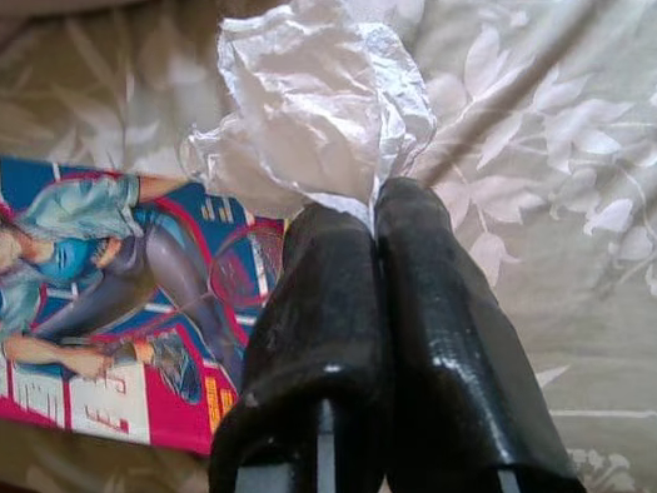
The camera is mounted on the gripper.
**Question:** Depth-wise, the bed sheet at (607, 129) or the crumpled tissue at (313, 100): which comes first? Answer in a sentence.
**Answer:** In this photo, of the bed sheet at (607, 129) and the crumpled tissue at (313, 100), the one closer to the camera is the crumpled tissue.

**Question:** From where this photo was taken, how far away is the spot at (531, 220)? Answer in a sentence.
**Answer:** In this image, the depth of the spot at (531, 220) is roughly 29.0 cm.

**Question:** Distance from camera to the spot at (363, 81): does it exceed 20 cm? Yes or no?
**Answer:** No.

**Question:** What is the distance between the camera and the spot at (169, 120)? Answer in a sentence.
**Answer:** Along the camera's viewing axis, the spot at (169, 120) is 32.0 cm out.

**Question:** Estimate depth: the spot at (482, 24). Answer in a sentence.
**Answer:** The z-distance from the camera to the spot at (482, 24) is 31.9 cm.

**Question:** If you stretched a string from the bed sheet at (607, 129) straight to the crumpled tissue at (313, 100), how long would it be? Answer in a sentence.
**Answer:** The segment joining the bed sheet at (607, 129) and the crumpled tissue at (313, 100) has a length of 26.8 cm.

